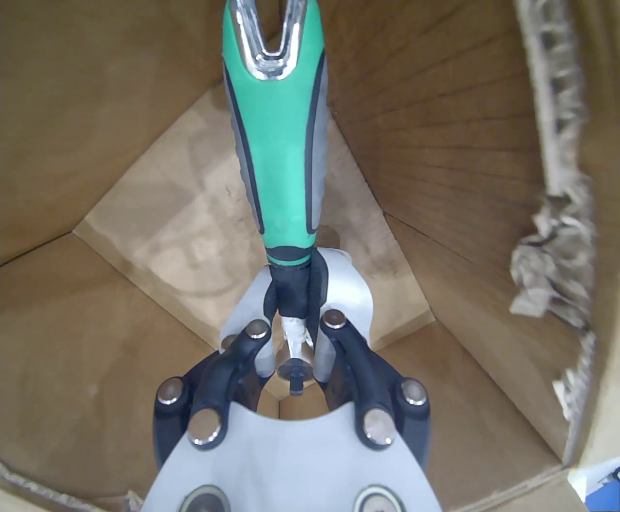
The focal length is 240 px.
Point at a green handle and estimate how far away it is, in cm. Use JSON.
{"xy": [278, 116], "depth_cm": 6.1}
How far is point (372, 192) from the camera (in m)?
0.194
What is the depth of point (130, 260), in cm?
20.4
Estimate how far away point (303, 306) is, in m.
0.111
